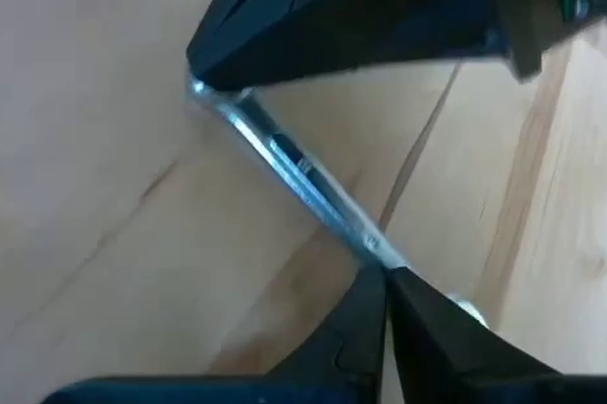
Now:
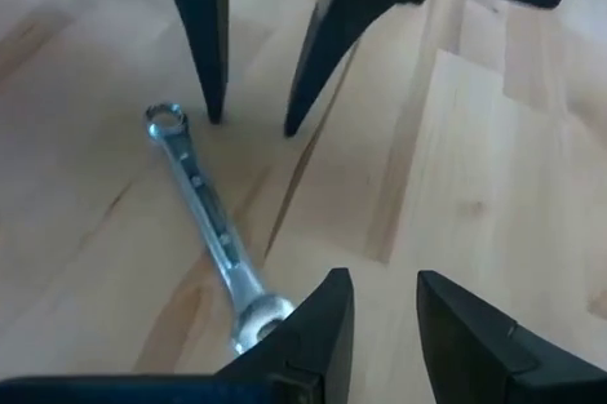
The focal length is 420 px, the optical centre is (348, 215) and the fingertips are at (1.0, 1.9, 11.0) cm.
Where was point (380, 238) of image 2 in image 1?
[496, 275]
